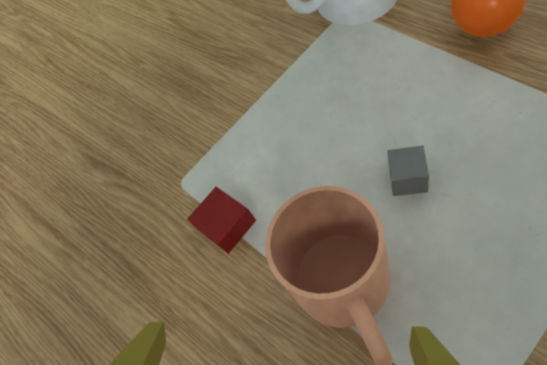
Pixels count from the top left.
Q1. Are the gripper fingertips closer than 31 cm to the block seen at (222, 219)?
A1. Yes

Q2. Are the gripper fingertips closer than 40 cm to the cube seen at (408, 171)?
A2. Yes

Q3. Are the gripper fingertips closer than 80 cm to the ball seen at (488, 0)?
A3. Yes

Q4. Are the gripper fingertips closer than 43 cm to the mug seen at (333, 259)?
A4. Yes

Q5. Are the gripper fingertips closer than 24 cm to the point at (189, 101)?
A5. No

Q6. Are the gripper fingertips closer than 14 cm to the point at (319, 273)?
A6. No

